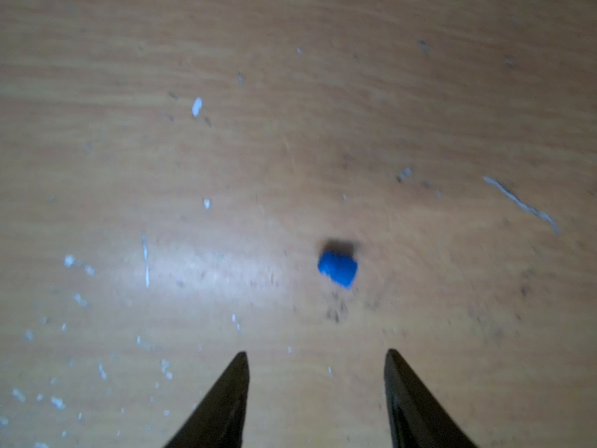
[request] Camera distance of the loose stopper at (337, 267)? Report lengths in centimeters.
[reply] Approximately 13.9 cm.
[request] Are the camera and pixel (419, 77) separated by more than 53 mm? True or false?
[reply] True.
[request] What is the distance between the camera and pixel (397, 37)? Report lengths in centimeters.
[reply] Approximately 11.1 cm.
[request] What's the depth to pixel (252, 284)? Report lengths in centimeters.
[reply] Approximately 15.3 cm.
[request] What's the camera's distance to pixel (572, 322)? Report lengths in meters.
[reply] Approximately 0.170 m.
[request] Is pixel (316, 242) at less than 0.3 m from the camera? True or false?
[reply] True.
